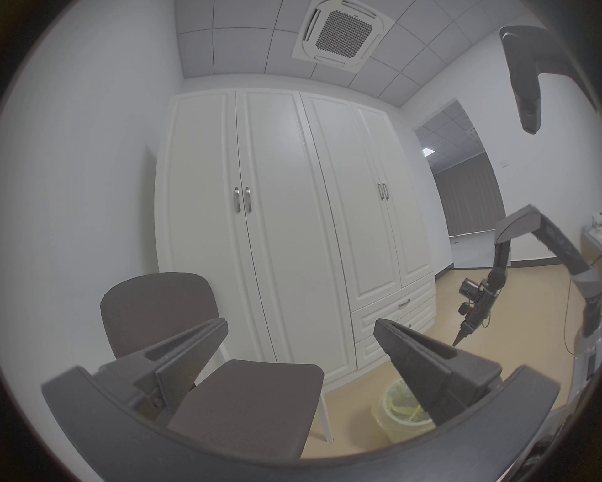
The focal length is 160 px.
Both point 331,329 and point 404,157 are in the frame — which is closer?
point 331,329

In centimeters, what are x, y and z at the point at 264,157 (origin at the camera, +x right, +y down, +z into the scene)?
(-17.2, -39.4, 70.7)

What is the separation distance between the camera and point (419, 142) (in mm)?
2146

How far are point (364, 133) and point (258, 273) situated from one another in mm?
1087

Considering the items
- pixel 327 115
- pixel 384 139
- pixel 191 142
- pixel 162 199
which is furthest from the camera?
pixel 384 139

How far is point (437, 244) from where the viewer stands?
191.1cm

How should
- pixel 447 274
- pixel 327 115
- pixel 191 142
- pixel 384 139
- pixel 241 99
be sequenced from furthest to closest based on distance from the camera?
1. pixel 447 274
2. pixel 384 139
3. pixel 327 115
4. pixel 241 99
5. pixel 191 142

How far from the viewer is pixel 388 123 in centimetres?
104.4

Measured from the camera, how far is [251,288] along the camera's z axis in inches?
24.88

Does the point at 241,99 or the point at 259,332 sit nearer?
the point at 259,332

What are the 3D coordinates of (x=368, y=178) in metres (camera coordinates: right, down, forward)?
(0.404, -0.375, 0.886)

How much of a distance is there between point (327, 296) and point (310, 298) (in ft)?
0.285

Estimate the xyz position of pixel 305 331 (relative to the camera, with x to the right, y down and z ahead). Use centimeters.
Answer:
(2.3, 40.3, 67.9)

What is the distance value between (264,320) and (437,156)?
22.403ft

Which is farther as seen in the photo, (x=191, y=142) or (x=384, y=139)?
(x=384, y=139)

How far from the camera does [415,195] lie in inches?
39.98

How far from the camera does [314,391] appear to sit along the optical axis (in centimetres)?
32.1

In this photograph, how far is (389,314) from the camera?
82.7 centimetres

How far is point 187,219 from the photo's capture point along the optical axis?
58.1cm

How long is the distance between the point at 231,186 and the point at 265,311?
0.548 metres

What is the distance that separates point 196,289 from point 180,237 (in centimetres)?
23.3

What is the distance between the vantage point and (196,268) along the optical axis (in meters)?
0.574

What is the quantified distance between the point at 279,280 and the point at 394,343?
626mm
